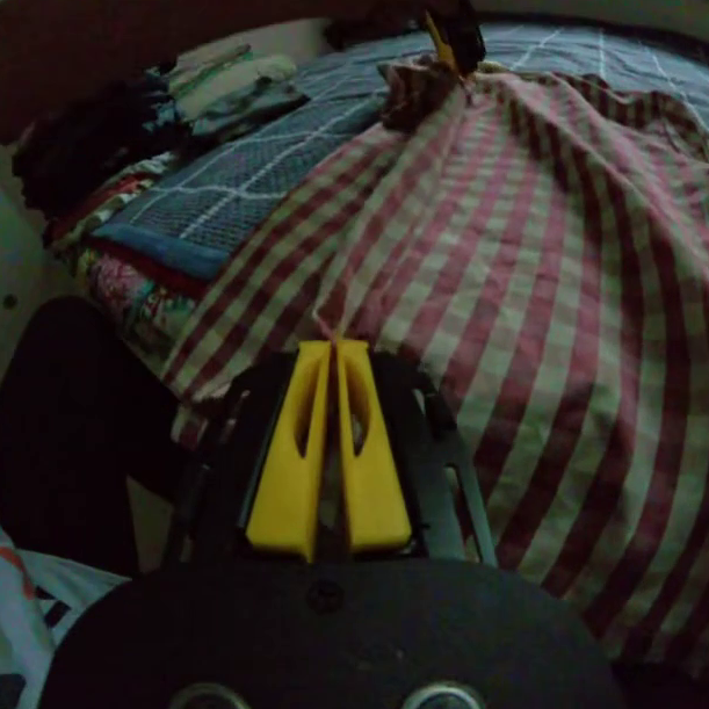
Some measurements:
Between point column 586, row 583 and point column 215, row 297, the one lying at greater depth is point column 215, row 297.
Measured from the camera, point column 571, row 215 is 0.194 m away.
Seen from the camera, point column 267, row 320 lies at a depth of 0.203 m.
The estimated depth of point column 226, row 78 from the camera is 0.665 m.
